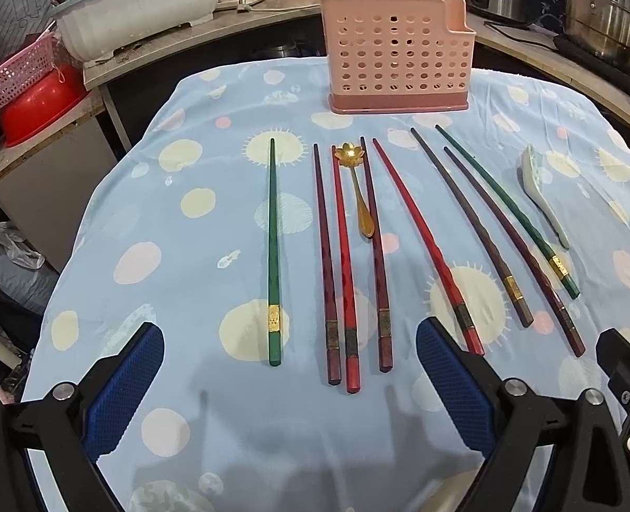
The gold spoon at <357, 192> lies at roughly 0.277 metres from the camera.
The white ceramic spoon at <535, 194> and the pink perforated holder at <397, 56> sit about 0.212 metres from each other.
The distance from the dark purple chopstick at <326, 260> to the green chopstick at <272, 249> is 0.042 metres.
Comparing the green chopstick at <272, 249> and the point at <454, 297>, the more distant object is the green chopstick at <272, 249>.
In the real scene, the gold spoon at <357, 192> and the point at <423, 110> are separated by 0.178 metres, point to point.
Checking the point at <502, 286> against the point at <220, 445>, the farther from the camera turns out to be the point at <502, 286>.
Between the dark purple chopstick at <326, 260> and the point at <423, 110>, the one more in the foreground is the dark purple chopstick at <326, 260>.
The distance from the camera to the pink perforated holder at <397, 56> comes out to 0.308 metres.
